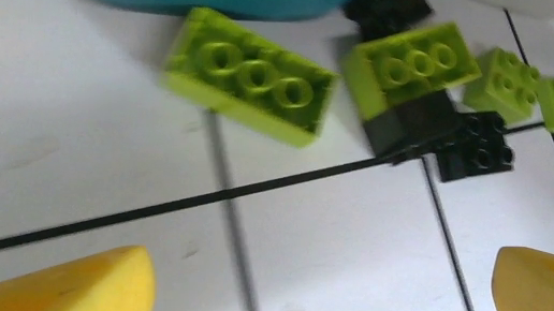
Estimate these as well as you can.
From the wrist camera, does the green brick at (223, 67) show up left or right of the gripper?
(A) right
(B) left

(B) left

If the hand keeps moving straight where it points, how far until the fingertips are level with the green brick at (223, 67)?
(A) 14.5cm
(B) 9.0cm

(B) 9.0cm

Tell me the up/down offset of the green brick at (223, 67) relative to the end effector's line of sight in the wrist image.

1.4cm up

